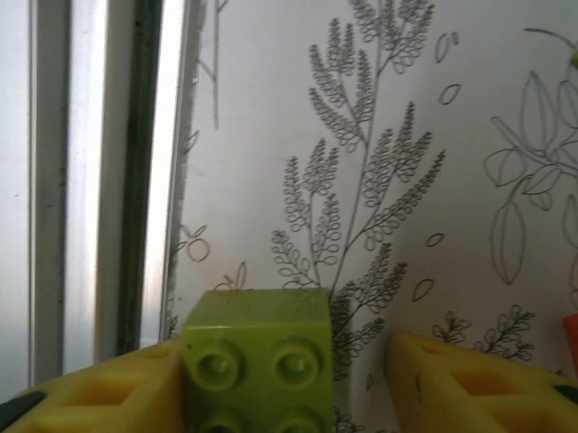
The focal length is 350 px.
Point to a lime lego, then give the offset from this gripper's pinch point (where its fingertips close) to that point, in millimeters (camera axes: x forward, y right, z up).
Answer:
(257,352), offset (-19, -8, 7)

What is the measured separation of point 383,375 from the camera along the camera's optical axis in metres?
0.094

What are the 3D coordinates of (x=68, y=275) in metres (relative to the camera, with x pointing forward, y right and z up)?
(0.094, -0.060, -0.016)

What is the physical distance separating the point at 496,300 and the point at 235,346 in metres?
0.066

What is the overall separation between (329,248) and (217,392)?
42 millimetres

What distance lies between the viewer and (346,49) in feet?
0.262

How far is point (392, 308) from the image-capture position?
0.297ft

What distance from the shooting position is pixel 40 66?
8.3cm

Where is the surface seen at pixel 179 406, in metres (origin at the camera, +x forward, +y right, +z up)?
(0.073, -0.024, -0.040)

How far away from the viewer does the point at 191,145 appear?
85 millimetres

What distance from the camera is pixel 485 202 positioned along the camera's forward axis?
85mm

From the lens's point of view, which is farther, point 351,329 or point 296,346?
point 351,329

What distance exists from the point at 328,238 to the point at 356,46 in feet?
0.148

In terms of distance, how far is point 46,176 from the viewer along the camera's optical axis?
0.292ft

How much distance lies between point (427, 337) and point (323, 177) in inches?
1.81

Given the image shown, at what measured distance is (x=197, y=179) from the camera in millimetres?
86
